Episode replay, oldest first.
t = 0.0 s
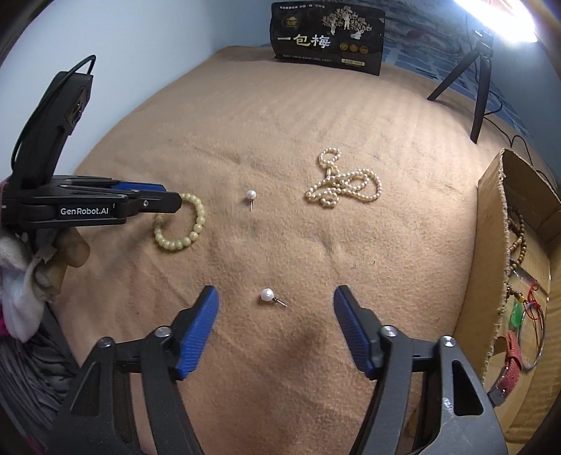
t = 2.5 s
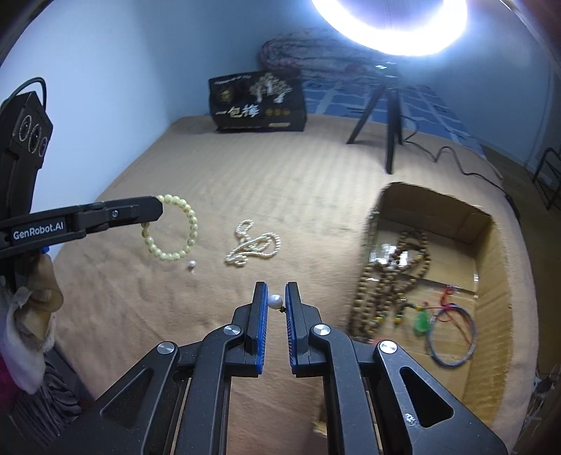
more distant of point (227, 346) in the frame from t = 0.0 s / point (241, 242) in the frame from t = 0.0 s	Point (241, 242) in the frame from t = 0.0 s.
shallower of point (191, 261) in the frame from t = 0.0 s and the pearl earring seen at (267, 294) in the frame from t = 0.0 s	The pearl earring seen at (267, 294) in the frame from t = 0.0 s.
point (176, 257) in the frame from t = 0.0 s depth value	16.9 centimeters.
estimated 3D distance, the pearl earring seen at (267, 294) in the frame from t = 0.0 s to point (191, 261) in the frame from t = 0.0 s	7.1 centimeters.
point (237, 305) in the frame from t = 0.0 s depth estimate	14.3 centimeters.
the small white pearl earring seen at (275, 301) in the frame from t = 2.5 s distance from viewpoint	11.8 centimeters.
